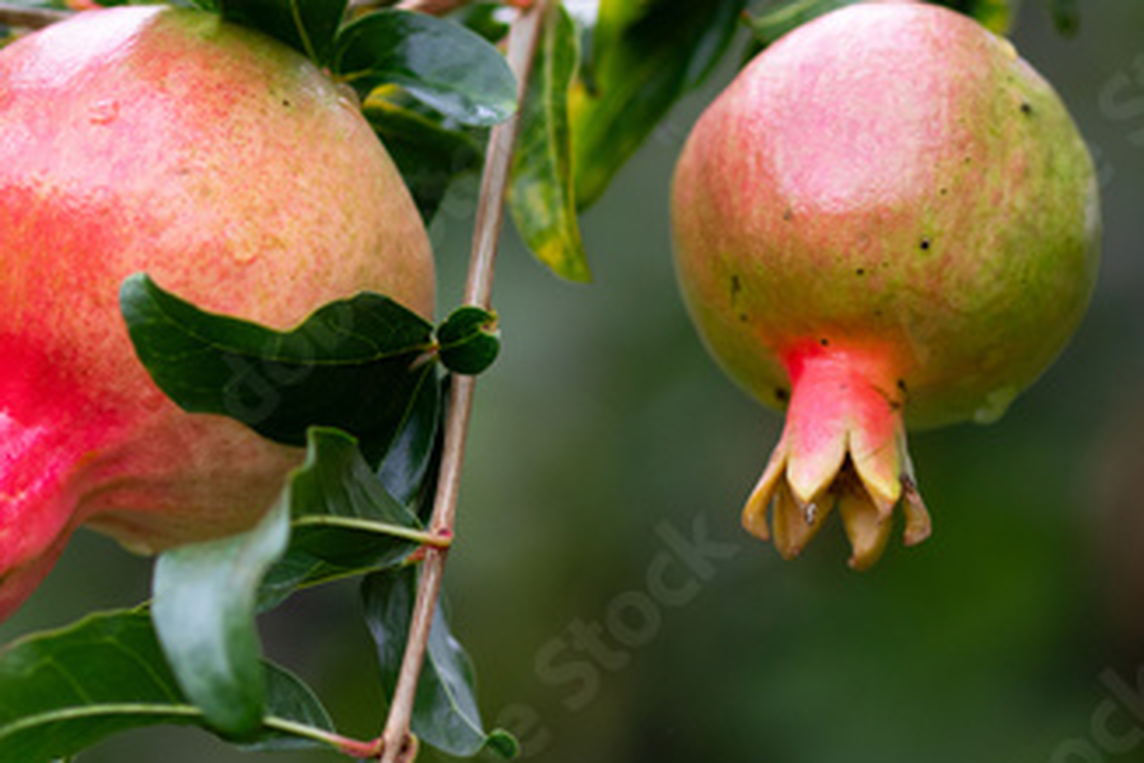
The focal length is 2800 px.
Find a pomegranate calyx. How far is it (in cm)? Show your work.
Position in the image: (837, 460)
Edge pixels: (848, 351), (851, 565)
Span in the image = √((851 - 848)² + (565 - 351)²) = 214 px
True span ≈ 2.6 cm
Distance = focal length × true span / span in the image = 2800 × 2.6 / 214 = 34.0 cm
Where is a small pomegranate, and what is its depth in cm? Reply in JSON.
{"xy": [50, 316], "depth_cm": 31.1}
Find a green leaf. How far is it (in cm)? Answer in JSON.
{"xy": [99, 694], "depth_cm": 30.8}
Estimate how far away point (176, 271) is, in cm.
31.0
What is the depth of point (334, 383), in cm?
32.3
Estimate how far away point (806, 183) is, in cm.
34.2
